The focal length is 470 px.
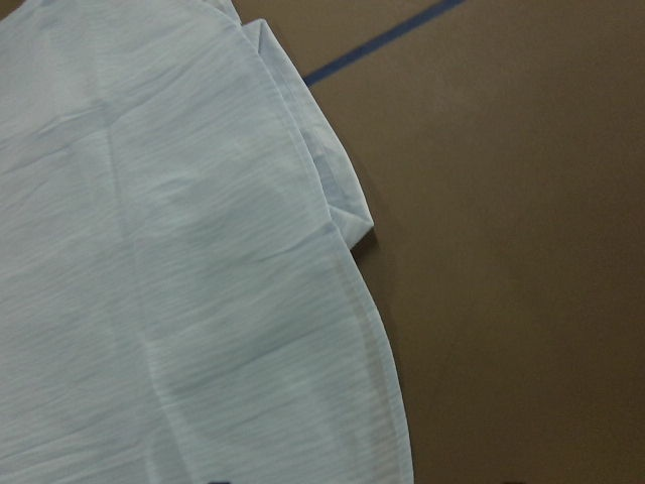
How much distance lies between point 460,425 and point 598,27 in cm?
25.4

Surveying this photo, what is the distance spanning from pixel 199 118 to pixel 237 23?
0.286 ft

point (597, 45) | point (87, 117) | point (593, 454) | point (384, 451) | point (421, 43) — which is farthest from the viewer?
point (87, 117)

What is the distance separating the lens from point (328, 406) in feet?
0.917

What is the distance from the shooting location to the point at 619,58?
10.97 inches

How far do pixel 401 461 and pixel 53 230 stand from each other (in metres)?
0.318

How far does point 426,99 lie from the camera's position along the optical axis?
0.311m

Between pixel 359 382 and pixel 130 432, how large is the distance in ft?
0.529

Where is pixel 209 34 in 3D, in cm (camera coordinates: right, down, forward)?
(-9.5, -17.0, 38.6)

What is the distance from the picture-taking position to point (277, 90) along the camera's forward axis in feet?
1.135

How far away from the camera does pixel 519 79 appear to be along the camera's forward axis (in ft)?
0.966

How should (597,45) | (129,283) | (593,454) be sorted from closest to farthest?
(593,454), (597,45), (129,283)

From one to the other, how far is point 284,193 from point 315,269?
0.059m

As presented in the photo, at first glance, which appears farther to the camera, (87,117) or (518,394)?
(87,117)

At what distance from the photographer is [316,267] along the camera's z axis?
300mm

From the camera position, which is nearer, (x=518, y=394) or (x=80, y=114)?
(x=518, y=394)

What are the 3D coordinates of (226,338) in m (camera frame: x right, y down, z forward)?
(-0.065, 0.065, 0.309)

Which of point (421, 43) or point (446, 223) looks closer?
point (446, 223)

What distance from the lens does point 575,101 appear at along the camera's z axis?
28.0cm

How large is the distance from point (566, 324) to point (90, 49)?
1.461 ft

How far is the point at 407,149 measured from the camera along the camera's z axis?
1.004 ft

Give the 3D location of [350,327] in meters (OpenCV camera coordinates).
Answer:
(0.016, 0.054, 0.288)

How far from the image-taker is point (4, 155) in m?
0.423
